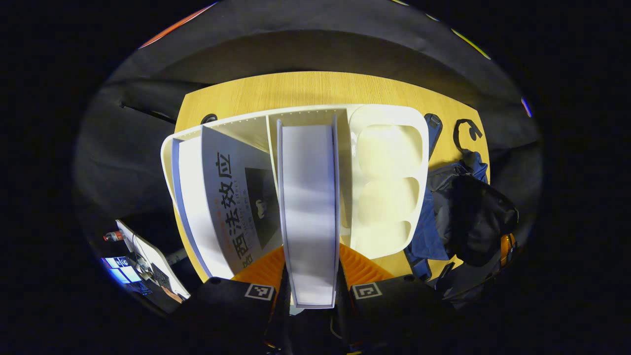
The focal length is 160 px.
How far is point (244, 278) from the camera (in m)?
0.075
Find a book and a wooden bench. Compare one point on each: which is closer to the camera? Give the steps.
Book: at (309, 207), depth ≈ 9.8 cm
Wooden bench: at (316, 88), depth ≈ 32.1 cm
Compare the depths: 9.8 < 32.1
Answer: book
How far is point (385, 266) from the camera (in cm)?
33.7
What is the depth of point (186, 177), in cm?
8.7
